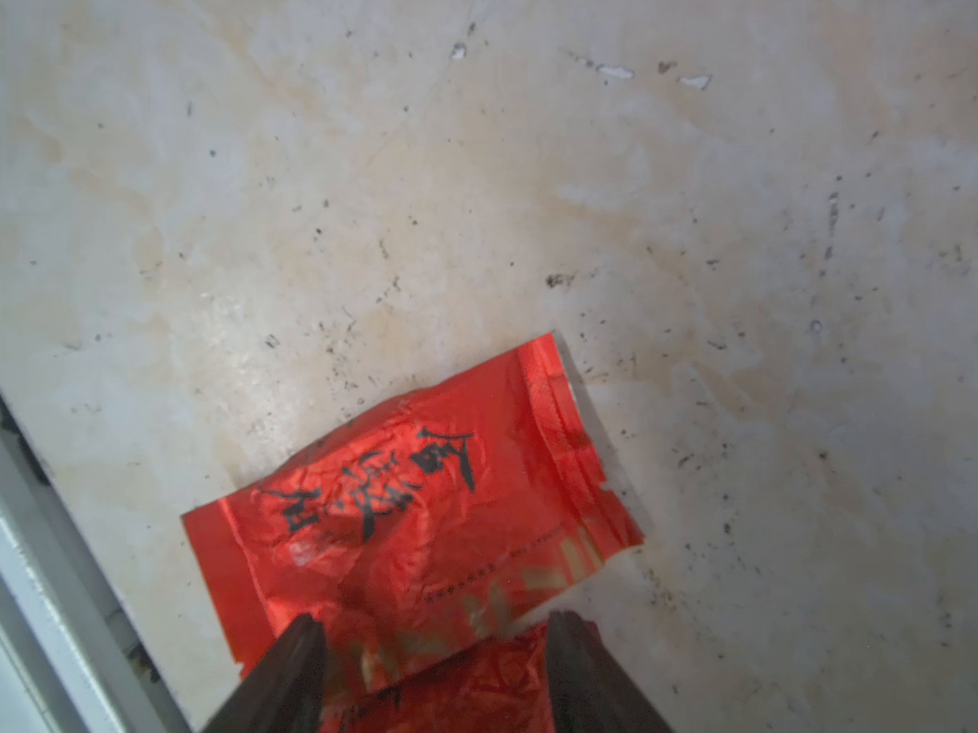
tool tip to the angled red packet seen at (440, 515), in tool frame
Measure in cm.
0.0 cm to the left, 2.0 cm up, 1.0 cm forward

